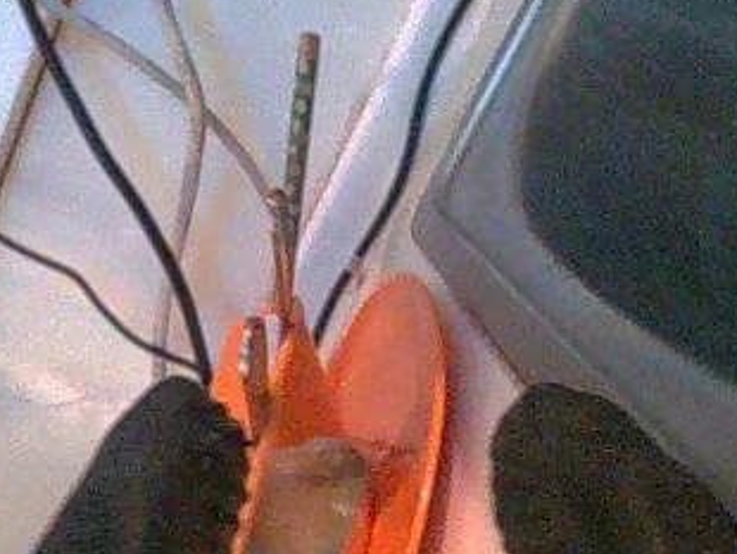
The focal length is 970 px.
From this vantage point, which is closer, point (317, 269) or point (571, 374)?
point (571, 374)

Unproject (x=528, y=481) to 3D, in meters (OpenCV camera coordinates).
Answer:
(0.015, 0.019, 0.090)

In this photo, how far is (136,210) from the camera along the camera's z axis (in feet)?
1.420

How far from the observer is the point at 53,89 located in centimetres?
48.4

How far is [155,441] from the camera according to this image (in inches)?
3.29

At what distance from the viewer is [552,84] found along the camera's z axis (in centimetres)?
40.9

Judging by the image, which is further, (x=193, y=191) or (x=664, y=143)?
(x=193, y=191)

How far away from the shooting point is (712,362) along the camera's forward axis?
229 mm

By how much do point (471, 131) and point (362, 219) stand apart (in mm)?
95

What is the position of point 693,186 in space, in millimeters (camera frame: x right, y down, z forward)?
(130, -35, 402)

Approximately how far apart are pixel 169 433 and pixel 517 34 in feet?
1.256

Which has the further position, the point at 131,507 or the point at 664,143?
the point at 664,143

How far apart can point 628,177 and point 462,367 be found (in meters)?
0.115

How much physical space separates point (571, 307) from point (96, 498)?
8.83 inches

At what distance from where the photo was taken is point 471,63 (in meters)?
0.486

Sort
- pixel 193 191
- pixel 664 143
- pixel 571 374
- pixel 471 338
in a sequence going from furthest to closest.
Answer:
pixel 193 191 > pixel 664 143 > pixel 471 338 > pixel 571 374

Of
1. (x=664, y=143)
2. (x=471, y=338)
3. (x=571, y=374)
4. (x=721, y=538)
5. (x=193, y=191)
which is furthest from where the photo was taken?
(x=193, y=191)

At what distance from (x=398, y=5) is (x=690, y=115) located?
0.542ft

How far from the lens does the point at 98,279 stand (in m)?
0.511

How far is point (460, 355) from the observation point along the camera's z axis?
1.130 ft

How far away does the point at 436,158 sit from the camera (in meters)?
0.479

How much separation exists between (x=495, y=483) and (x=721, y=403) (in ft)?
0.378

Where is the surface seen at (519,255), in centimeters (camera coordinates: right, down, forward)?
(5.2, -0.7, 33.9)
